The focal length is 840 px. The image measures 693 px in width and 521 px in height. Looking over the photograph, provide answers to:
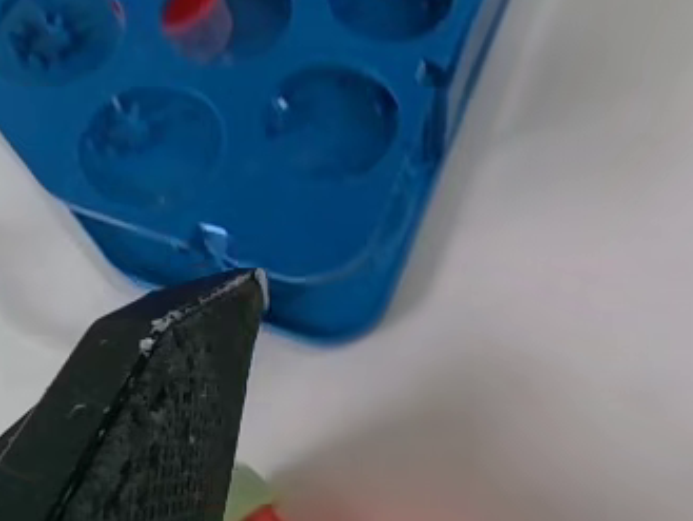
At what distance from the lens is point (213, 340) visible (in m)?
0.09

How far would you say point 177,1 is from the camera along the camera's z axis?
0.19 metres

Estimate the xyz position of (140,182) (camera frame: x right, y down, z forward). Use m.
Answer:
(-0.042, -0.016, 0.182)

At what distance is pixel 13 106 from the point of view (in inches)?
7.24

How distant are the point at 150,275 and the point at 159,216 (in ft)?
0.12

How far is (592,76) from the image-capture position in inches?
8.71

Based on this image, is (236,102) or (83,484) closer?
(83,484)

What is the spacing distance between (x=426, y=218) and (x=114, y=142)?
0.07 m

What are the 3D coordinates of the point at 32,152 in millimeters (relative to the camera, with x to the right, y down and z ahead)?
(-63, -22, 180)

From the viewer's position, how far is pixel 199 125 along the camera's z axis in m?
0.19

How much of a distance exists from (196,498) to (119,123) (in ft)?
0.40

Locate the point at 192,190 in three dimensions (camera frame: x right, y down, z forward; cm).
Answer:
(-3.2, -1.5, 18.1)

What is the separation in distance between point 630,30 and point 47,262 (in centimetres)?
16.6

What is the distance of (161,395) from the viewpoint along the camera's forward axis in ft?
0.25

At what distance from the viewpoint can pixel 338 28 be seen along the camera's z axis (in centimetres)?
18.1

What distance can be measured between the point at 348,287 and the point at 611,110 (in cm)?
8.6

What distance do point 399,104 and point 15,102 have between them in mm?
80

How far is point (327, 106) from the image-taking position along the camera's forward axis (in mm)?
185

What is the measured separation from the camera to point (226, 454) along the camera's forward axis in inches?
3.58

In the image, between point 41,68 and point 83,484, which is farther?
point 41,68

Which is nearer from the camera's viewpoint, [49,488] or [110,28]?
[49,488]
